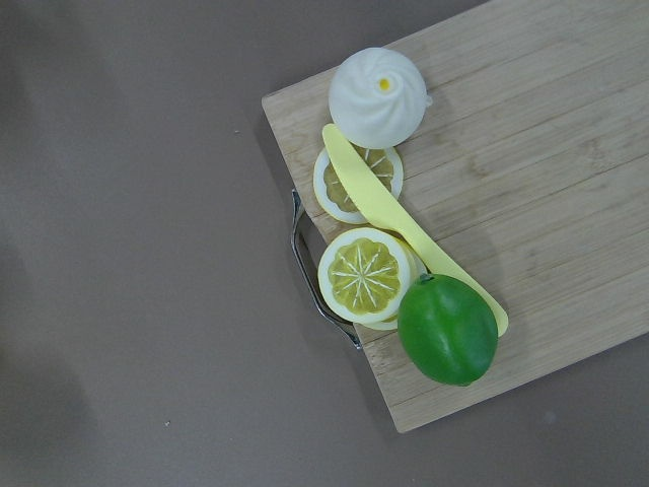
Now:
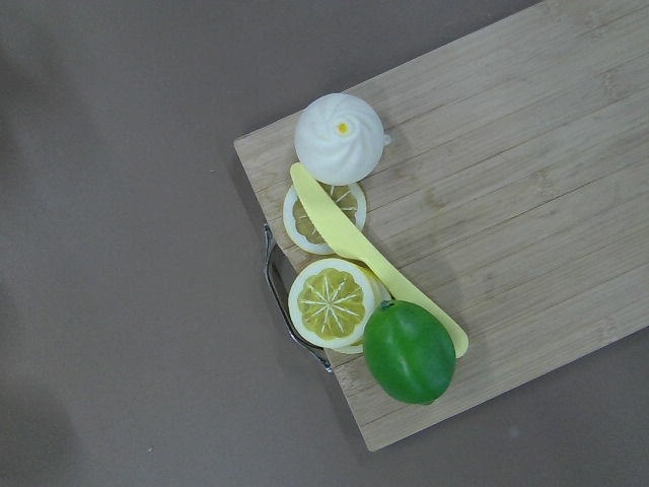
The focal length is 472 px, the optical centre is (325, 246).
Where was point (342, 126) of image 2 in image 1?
[383, 82]
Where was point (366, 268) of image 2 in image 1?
[402, 239]
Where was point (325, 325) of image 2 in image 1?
[356, 298]
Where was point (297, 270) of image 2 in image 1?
[327, 240]
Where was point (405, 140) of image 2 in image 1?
[446, 103]
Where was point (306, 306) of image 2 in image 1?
[337, 278]
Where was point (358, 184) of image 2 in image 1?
[395, 149]
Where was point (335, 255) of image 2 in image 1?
[368, 224]
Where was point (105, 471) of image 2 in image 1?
[119, 446]
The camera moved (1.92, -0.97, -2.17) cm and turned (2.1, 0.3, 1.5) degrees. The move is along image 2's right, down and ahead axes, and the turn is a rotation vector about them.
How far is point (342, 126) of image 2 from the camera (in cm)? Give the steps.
In image 1: (383, 82)
Lens distortion: small
With the camera's turn undone = (383, 82) rotated by (-2.1, -0.3, -1.5) degrees = (376, 100)
Disparity in x = 376 - 342 = 34 px
Pixels from centre = 376 - 325 = 51 px
Depth = (focal length · move right - pixels from centre · move ahead) / disparity = (472 · 1.92 - 51 · (-2.17)) / 34 = (906.24 - (-110.67)) / 34 = 1016.91 / 34 = 29.9 cm
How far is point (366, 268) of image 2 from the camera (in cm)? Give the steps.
In image 1: (402, 239)
Lens distortion: small
With the camera's turn undone = (402, 239) rotated by (-2.1, -0.3, -1.5) degrees = (399, 254)
Disparity in x = 399 - 366 = 33 px
Pixels from centre = 399 - 325 = 74 px
Depth = (focal length · move right - pixels from centre · move ahead) / disparity = (472 · 1.92 - 74 · (-2.17)) / 33 = (906.24 - (-160.58)) / 33 = 1066.82 / 33 = 32.3 cm
